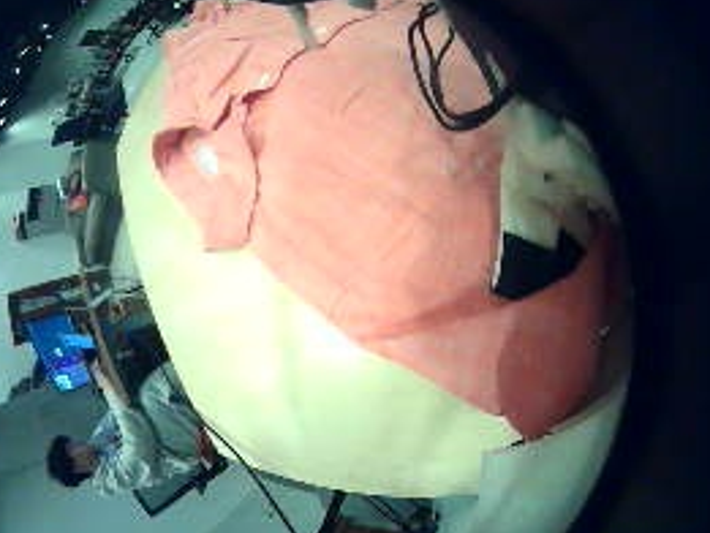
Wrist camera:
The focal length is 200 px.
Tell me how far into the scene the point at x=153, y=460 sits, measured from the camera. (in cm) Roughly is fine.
roughly 31 cm
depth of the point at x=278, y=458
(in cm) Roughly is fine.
roughly 17 cm
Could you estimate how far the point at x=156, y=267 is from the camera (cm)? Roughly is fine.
roughly 21 cm
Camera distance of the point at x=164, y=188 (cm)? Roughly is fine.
roughly 19 cm
